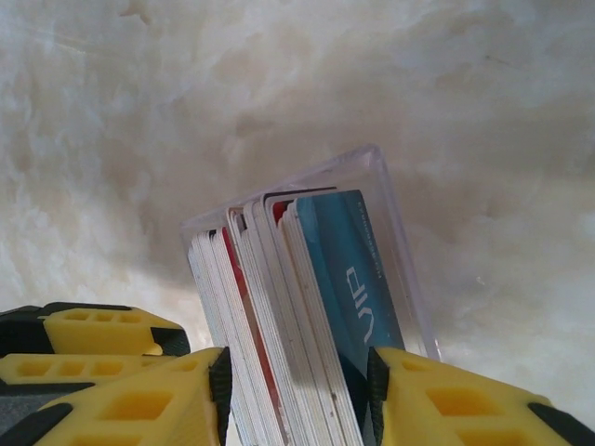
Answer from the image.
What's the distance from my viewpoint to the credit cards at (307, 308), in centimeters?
10.0

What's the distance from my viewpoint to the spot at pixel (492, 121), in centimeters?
13.3

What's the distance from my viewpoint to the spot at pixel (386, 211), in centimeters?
15.7

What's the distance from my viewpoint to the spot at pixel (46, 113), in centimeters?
28.0

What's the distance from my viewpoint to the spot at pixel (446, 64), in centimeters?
13.7

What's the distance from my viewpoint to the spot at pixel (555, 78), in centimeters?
12.2

